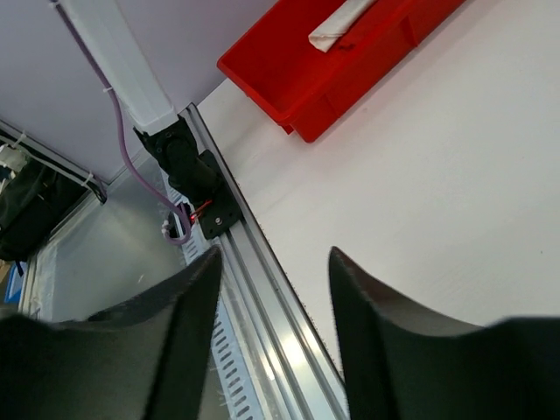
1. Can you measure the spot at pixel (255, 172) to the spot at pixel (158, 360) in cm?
48.7 centimetres.
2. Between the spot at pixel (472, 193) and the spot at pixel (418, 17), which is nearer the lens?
The spot at pixel (472, 193).
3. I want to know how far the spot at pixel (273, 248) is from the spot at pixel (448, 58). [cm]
33.5 centimetres.
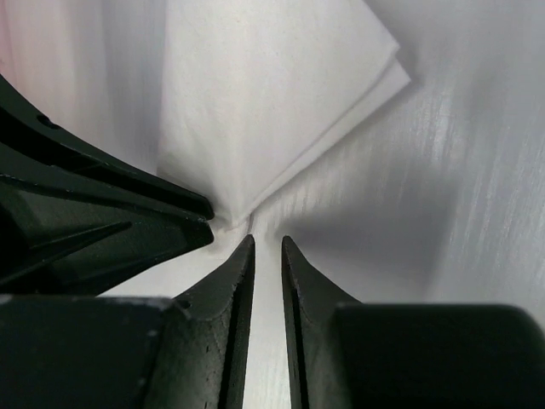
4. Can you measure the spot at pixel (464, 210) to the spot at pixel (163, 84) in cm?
14.9 centimetres.
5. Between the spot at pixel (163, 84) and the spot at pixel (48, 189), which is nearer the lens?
The spot at pixel (48, 189).
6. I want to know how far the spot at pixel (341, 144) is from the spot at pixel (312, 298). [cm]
6.8 centimetres.
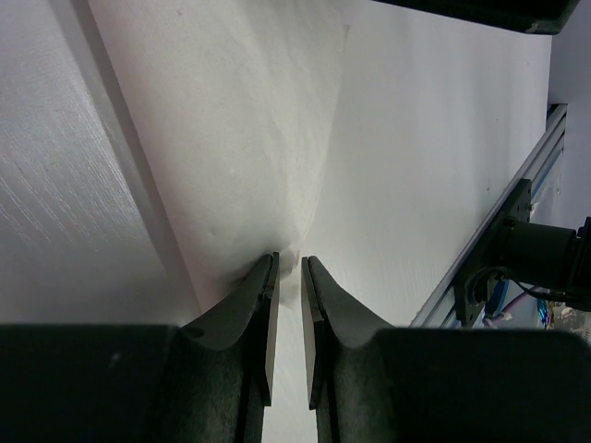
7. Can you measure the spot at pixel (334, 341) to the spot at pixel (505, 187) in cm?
40.2 centimetres.
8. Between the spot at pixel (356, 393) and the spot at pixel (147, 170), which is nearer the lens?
The spot at pixel (356, 393).
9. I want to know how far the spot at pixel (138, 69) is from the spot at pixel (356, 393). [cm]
10.1 centimetres.
